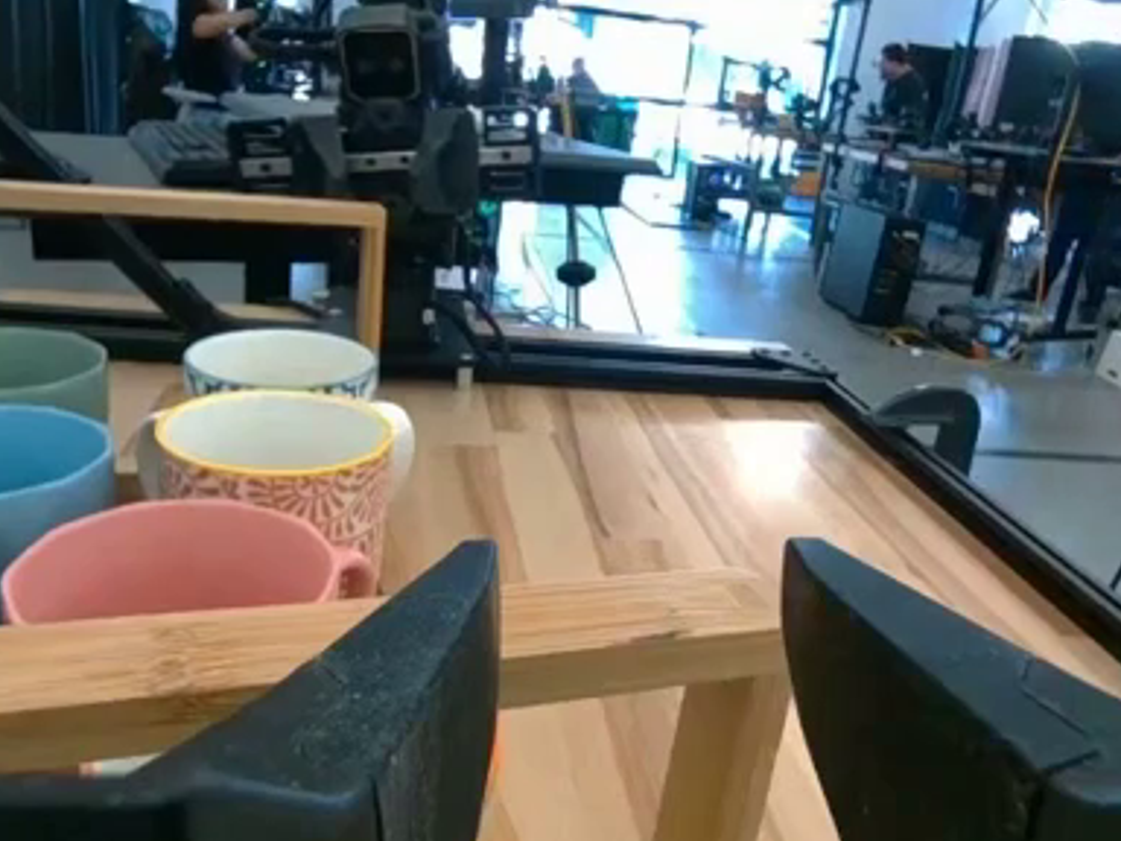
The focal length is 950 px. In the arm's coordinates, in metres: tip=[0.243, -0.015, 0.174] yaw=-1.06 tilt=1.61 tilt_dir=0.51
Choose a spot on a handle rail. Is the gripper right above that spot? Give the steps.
Handle rail: at (74, 667)
Spot straight below the gripper: below the image
Gap right in the image: about -0.074 m
Gap up in the image: about 0.014 m
Image right, in the arm's axes = (cos(yaw), sin(yaw)) = (cos(-1.06), sin(-1.06)) = (0.489, -0.872)
Image up, in the arm's axes = (-sin(yaw), cos(yaw)) = (0.872, 0.489)
Move = gap right * image right + gap up * image up = -0.074 * (0.489, -0.872) + 0.014 * (0.872, 0.489) = (-0.024, 0.071) m
Goal = tip + move = (0.243, -0.015) + (-0.024, 0.071) = (0.219, 0.056) m
Distance to move = sqrt((-0.024)^2 + 0.071^2) = 0.075 m
Lined up (within 0.02 m)? 0.075 >= 0.02, so no
